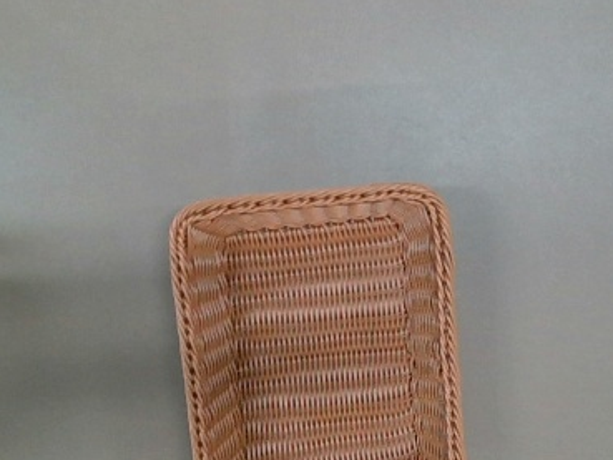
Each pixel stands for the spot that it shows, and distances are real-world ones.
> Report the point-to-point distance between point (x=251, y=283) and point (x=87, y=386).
approx. 192 millimetres
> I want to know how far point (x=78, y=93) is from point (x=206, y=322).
approx. 247 millimetres
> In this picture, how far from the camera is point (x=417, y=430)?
approx. 630 millimetres
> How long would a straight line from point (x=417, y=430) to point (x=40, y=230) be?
approx. 415 millimetres
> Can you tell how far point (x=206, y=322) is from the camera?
approx. 599 millimetres
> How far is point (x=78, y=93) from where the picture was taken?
approx. 630 millimetres
